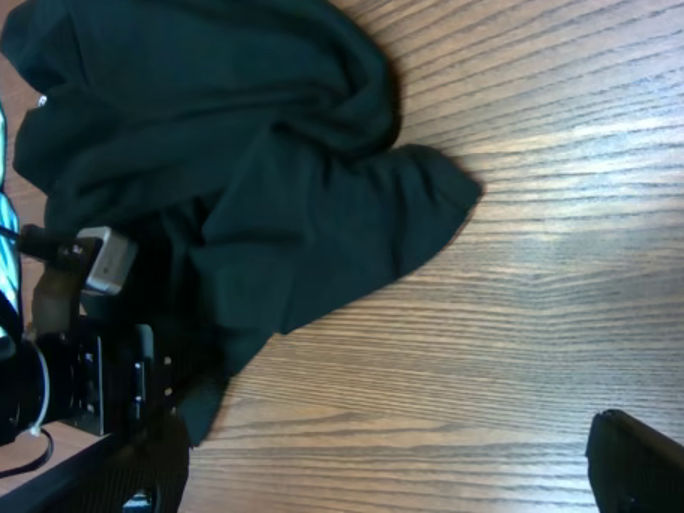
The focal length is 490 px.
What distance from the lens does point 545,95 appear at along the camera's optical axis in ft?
0.78

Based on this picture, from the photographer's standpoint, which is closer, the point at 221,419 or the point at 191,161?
the point at 191,161

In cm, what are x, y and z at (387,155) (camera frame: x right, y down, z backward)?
(2.8, -5.9, -28.5)

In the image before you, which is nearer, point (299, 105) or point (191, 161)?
point (299, 105)

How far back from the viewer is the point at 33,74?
1.456 ft

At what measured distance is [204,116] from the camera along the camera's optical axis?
0.35 metres

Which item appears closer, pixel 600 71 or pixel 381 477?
pixel 600 71

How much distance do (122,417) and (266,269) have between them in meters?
0.13

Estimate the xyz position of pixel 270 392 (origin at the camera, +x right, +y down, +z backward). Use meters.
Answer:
(-0.054, 0.105, -0.381)

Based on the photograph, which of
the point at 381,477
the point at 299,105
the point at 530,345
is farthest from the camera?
the point at 381,477

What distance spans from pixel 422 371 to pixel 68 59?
1.231 feet

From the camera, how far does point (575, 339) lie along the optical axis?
0.806 ft

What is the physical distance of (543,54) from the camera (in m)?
0.24

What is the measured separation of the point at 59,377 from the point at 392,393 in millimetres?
205

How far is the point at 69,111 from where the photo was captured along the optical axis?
0.42 metres

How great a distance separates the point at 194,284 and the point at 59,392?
0.11m

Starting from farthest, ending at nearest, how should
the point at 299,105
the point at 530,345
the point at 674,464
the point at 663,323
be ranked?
the point at 299,105 → the point at 530,345 → the point at 663,323 → the point at 674,464

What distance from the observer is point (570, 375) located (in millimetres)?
250

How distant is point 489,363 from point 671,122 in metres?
0.15

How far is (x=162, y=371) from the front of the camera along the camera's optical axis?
331 mm

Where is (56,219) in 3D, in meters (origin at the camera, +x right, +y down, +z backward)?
(-0.246, -0.032, -0.445)

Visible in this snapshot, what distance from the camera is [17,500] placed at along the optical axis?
6.3 centimetres

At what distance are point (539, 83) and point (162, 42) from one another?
10.16 inches
